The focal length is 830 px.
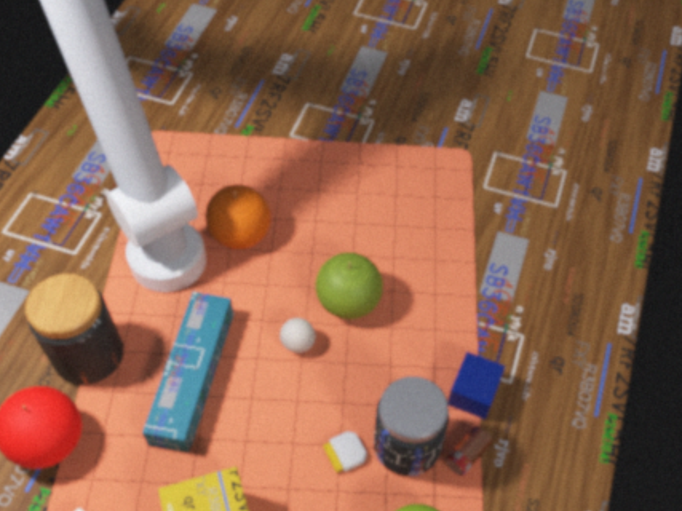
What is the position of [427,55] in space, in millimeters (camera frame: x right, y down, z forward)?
(130, -299, 1257)

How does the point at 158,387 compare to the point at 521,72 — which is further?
the point at 521,72

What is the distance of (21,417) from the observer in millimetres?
824

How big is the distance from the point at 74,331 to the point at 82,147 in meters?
0.376

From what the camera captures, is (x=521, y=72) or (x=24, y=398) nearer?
(x=24, y=398)

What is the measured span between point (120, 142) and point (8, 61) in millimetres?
1943

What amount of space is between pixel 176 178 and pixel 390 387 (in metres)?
0.329

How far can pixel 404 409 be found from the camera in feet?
2.637

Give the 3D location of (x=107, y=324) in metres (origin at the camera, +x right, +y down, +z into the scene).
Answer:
(-0.244, 0.073, 0.885)

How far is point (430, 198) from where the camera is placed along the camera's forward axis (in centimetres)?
109.1

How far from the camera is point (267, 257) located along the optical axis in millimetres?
1034

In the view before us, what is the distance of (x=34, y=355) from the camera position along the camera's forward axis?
954 millimetres

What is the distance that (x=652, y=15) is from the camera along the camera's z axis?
4.327 ft

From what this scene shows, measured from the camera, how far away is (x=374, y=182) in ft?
3.631

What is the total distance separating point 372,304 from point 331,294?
5.0cm

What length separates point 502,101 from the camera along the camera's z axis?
3.940ft
